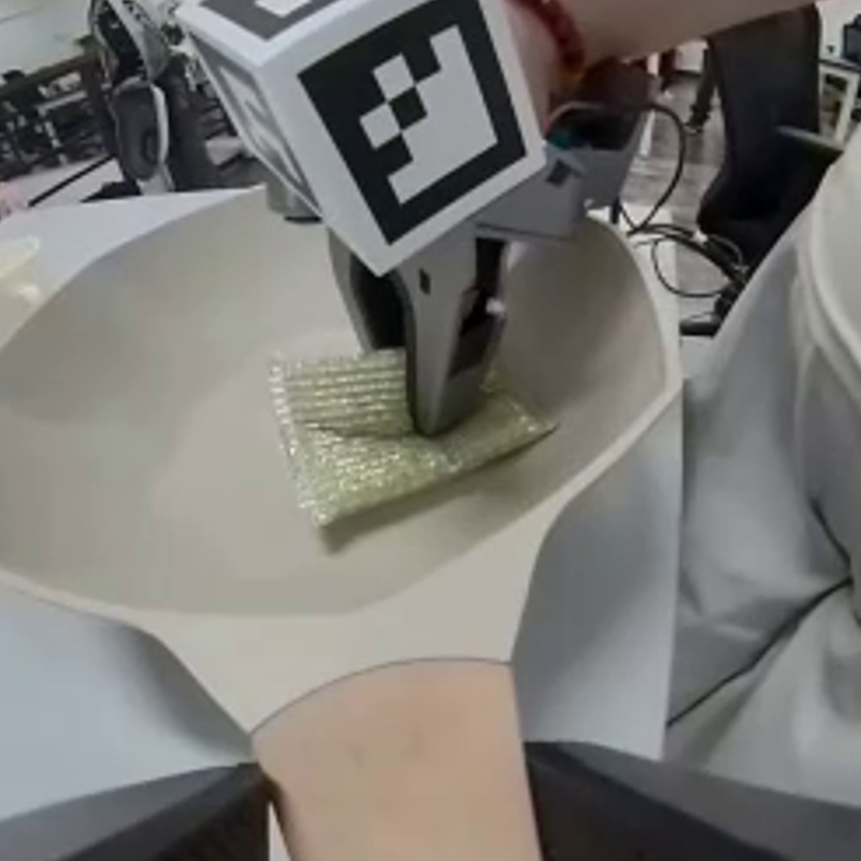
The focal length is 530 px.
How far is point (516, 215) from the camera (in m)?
0.164
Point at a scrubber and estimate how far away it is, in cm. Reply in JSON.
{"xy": [355, 460], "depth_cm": 25.1}
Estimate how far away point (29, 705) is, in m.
0.211
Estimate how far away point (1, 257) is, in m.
0.338
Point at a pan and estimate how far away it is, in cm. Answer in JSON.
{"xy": [120, 439], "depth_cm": 28.0}
